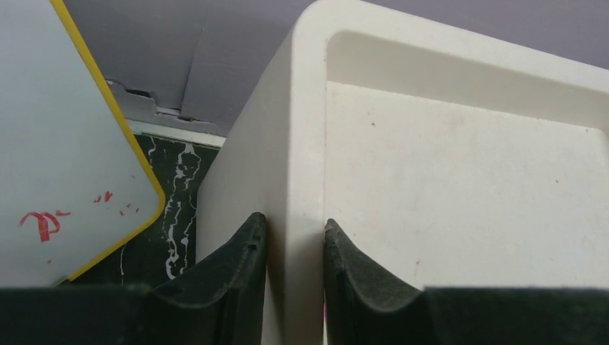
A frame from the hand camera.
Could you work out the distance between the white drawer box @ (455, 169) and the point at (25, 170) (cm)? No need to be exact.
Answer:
27cm
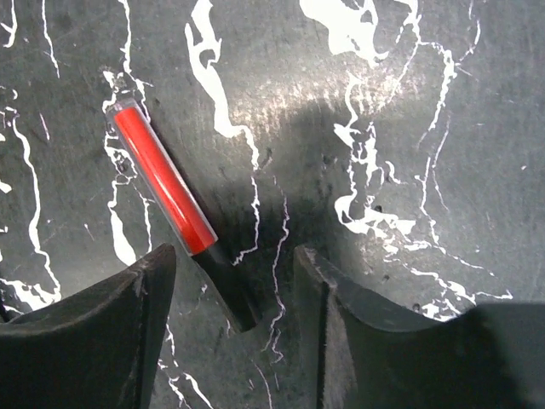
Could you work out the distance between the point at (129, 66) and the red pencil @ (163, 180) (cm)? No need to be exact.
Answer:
5cm
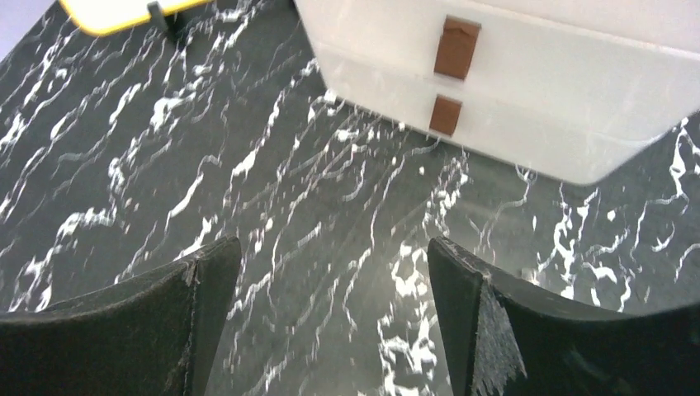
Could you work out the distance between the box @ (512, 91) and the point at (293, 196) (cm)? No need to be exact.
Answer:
20cm
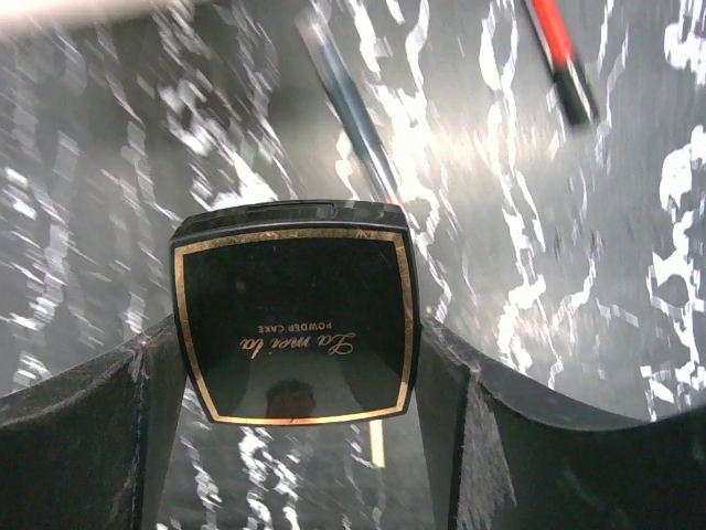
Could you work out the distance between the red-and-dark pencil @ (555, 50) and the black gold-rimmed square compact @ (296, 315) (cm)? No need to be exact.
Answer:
23cm
